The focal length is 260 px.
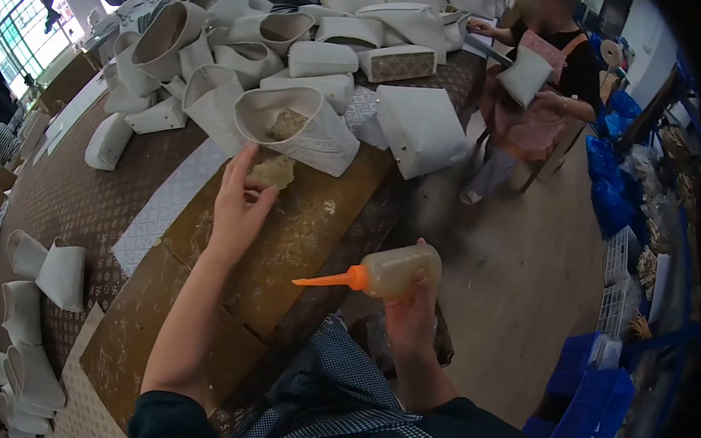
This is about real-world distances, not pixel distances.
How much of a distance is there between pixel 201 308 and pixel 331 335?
15.38 inches

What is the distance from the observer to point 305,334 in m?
0.401

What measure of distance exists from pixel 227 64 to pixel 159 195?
0.344 meters

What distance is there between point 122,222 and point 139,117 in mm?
287

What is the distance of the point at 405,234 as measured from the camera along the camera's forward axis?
123.6cm

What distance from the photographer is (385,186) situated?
472mm

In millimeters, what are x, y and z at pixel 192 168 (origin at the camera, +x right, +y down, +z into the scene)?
(-340, -114, 488)

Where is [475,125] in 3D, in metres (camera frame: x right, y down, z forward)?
(0.776, -0.565, 1.401)

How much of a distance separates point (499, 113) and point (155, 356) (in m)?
1.242

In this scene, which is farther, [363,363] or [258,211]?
[363,363]

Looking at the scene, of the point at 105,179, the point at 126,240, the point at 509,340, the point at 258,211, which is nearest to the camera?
the point at 258,211

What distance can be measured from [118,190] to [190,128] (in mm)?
256

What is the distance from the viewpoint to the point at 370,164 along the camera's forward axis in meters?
0.491

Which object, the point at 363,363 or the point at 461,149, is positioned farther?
the point at 363,363

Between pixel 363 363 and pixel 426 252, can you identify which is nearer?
pixel 426 252

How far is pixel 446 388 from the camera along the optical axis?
33.1 cm

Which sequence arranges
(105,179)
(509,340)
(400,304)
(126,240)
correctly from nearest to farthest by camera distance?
(400,304), (126,240), (105,179), (509,340)

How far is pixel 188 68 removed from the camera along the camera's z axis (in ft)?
1.379

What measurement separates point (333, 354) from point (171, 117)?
702 millimetres

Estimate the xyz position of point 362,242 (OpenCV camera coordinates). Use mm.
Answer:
(20, 40, 446)

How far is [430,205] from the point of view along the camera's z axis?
1259 mm

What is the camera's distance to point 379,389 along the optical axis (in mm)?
475

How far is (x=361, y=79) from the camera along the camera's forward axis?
1.957 ft
